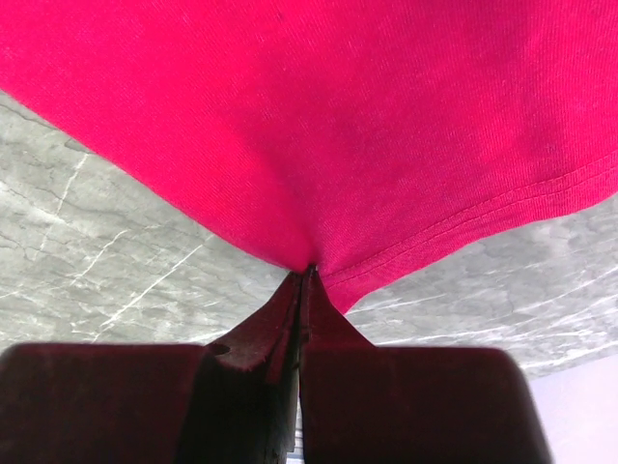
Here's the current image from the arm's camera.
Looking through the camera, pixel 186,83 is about 0.086 m away.
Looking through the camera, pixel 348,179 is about 0.113 m away.
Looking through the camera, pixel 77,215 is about 0.111 m away.
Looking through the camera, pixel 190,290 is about 0.148 m away.
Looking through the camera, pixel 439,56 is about 0.088 m away.
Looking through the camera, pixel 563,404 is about 0.320 m away.
